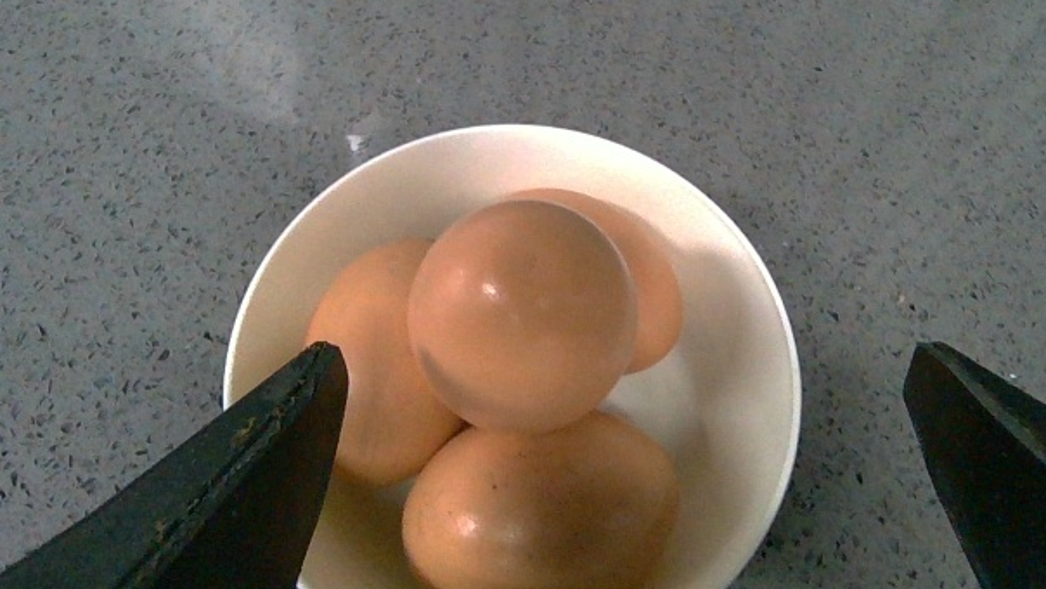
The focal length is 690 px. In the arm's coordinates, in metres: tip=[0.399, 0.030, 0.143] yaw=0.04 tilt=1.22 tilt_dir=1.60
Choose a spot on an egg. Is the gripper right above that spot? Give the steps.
Egg: pixel (551, 524)
Going straight down, the gripper lands at: (583, 463)
Offset right in the image ≈ -0.005 m
Offset up in the image ≈ -0.012 m
Image right, in the arm's axes = (cos(yaw), sin(yaw)) = (cos(0.04), sin(0.04)) = (0.999, 0.040)
Image up, in the arm's axes = (-sin(yaw), cos(yaw)) = (-0.040, 0.999)
Move = offset right × image right + offset up × image up = -0.005 × (0.999, 0.040) + (-0.012) × (-0.040, 0.999) = (-0.005, -0.012) m
New position = tip + move = (0.399, 0.030) + (-0.005, -0.012) = (0.394, 0.018) m
Distance to move = √((-0.005)² + (-0.012)²) = 0.013 m
Lined up (within 0.02 m)? 0.013 < 0.02, so yes
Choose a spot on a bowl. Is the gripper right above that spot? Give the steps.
Bowl: pixel (717, 402)
Going straight down, the gripper lands at: (583, 463)
Offset right in the image ≈ 0.034 m
Offset up in the image ≈ 0.022 m
Image right, in the arm's axes = (cos(yaw), sin(yaw)) = (cos(0.04), sin(0.04)) = (0.999, 0.040)
Image up, in the arm's axes = (-sin(yaw), cos(yaw)) = (-0.040, 0.999)
Move = offset right × image right + offset up × image up = 0.034 × (0.999, 0.040) + 0.022 × (-0.040, 0.999) = (0.033, 0.023) m
New position = tip + move = (0.399, 0.030) + (0.033, 0.023) = (0.432, 0.053) m
Distance to move = √(0.033² + 0.023²) = 0.040 m
Lined up (within 0.02 m)? 0.040 ≥ 0.02, so no
